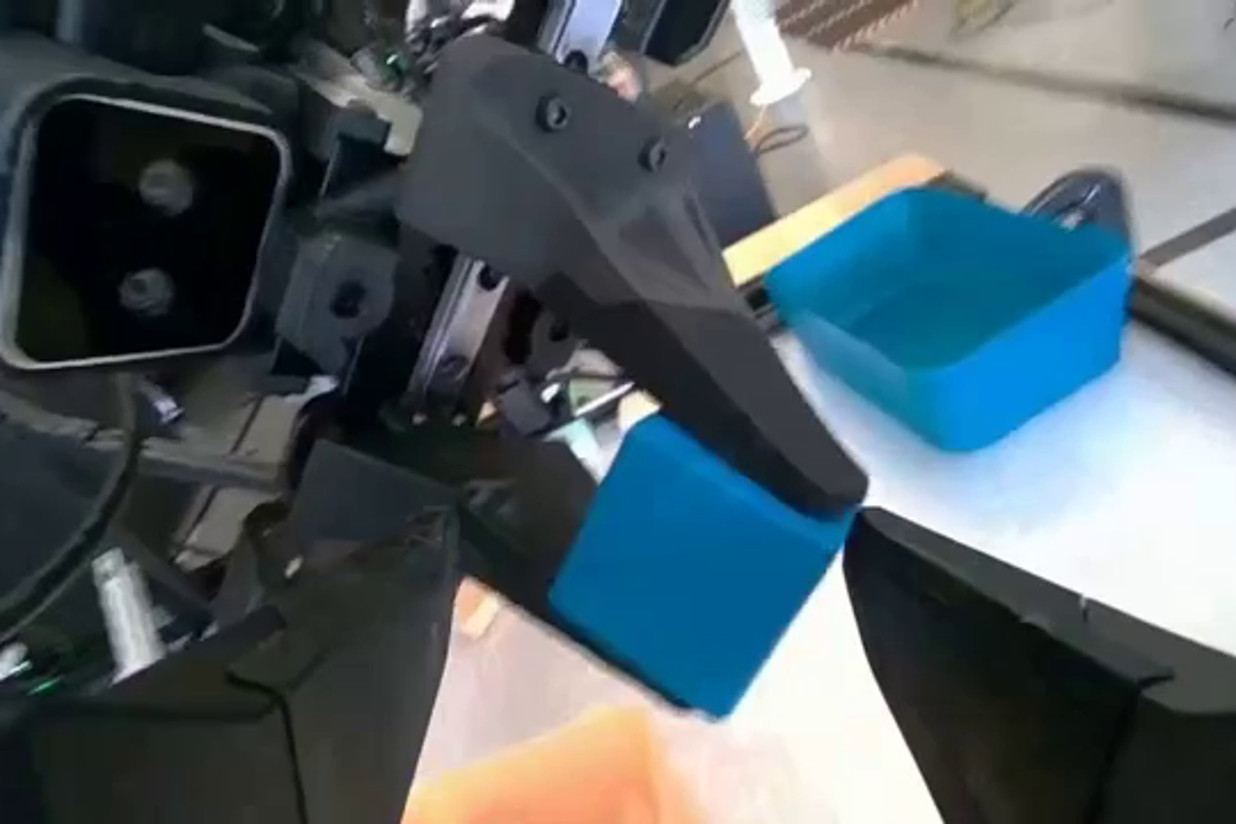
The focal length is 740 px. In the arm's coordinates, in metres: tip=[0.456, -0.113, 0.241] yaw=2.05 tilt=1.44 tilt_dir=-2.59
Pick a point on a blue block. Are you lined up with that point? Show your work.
Blue block: at (696, 564)
Spot straight below the gripper: (658, 537)
Offset right in the picture ~ 0.004 m
Offset up in the picture ~ -0.008 m
Picture right, in the arm's axes = (cos(yaw), sin(yaw)) = (cos(2.05), sin(2.05)) = (-0.461, 0.887)
Picture up, in the arm's axes = (-sin(yaw), cos(yaw)) = (-0.887, -0.461)
Move = offset right * picture right + offset up * picture up = 0.004 * (-0.461, 0.887) + (-0.008) * (-0.887, -0.461) = (0.005, 0.007) m
New position = tip + move = (0.456, -0.113) + (0.005, 0.007) = (0.461, -0.106) m
Distance to move = sqrt(0.005**2 + 0.007**2) = 0.009 m
Lined up (within 0.02 m)? 0.009 < 0.02, so yes
